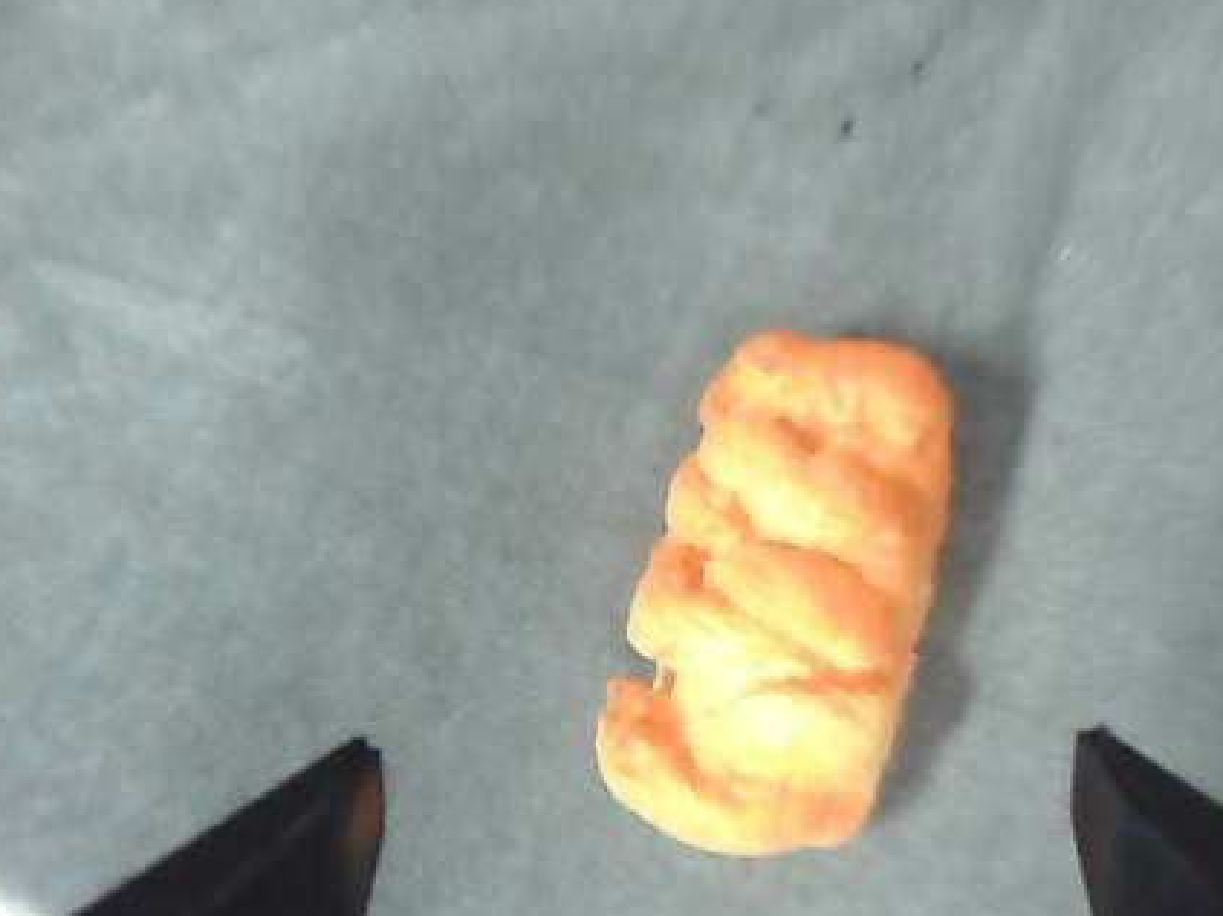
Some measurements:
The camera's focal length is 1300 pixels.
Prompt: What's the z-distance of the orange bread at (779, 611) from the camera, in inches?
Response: approx. 9.9 in

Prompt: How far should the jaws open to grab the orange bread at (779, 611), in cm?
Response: approx. 5.7 cm

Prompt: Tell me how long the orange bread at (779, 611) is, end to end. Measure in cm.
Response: approx. 10.5 cm

